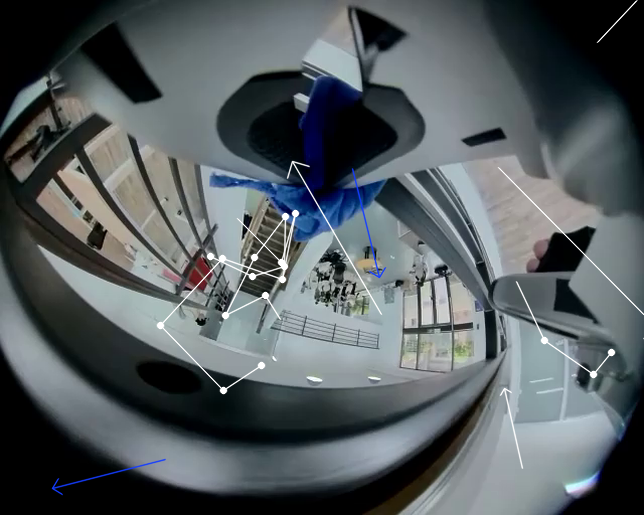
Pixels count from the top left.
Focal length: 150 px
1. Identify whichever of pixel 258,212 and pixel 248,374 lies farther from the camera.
pixel 248,374
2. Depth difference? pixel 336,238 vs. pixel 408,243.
~6.2 ft
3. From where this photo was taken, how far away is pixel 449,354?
~15.1 ft
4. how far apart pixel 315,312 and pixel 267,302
~7.1 ft
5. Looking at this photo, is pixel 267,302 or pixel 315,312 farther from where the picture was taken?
pixel 315,312
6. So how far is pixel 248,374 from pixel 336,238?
~20.2 ft
